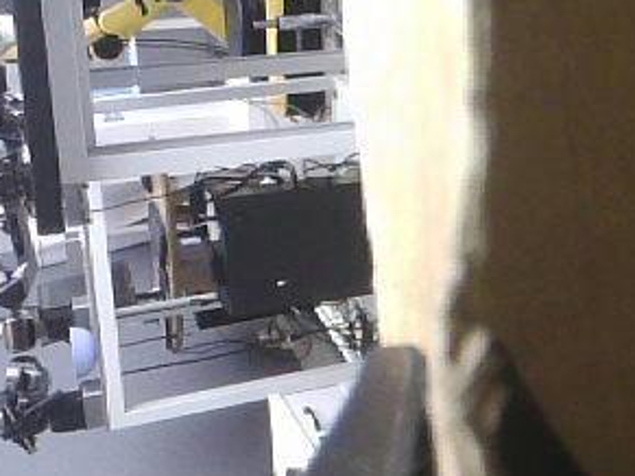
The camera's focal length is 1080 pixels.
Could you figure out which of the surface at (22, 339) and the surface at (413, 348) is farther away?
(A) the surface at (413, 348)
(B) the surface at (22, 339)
B
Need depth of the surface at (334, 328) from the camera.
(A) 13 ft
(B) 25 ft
A
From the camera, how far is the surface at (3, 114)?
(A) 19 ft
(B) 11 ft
B
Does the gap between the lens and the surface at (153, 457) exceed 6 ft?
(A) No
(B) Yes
B
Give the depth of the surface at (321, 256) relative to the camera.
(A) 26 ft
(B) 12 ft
B
